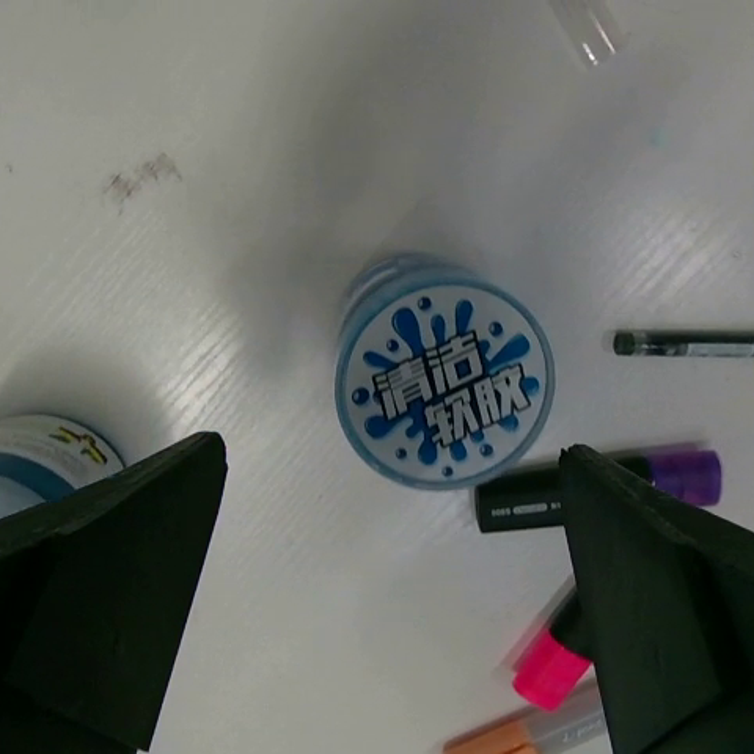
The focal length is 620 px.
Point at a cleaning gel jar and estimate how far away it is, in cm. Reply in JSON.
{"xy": [446, 377], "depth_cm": 17.6}
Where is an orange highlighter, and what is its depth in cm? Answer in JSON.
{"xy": [536, 731], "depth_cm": 29.5}
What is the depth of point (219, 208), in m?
0.219
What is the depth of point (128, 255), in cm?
21.9
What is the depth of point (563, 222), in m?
0.236
